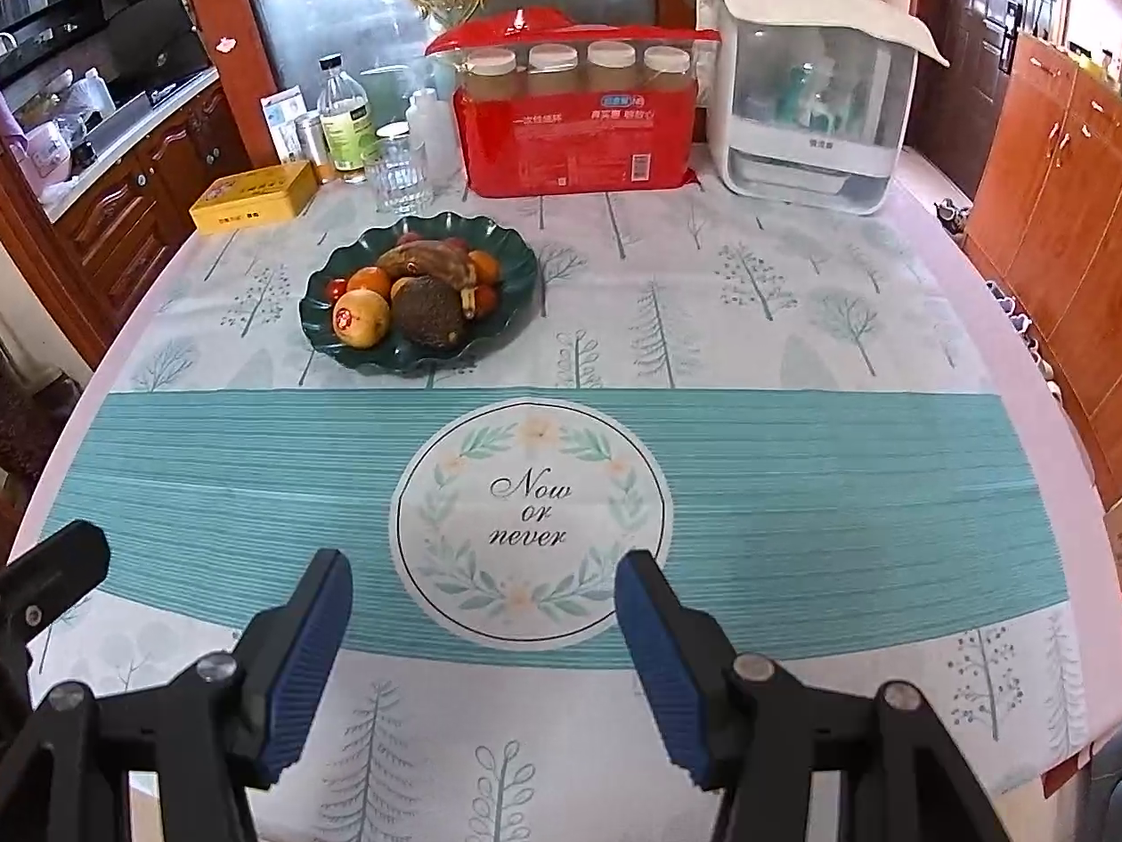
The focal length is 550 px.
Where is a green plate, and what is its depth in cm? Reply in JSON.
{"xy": [399, 356], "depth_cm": 48.7}
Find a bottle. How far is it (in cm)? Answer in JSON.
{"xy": [345, 111], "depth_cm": 66.1}
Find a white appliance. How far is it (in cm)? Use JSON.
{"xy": [815, 67], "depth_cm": 45.5}
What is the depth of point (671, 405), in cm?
42.8
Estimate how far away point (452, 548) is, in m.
0.38
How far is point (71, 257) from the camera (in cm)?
109.1
